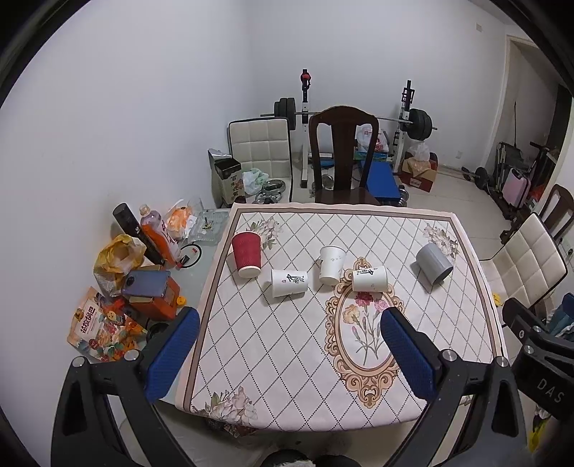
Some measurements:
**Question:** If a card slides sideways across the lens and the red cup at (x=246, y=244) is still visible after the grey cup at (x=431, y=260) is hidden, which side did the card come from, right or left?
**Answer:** right

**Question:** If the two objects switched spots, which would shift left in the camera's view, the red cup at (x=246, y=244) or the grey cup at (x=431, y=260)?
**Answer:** the grey cup

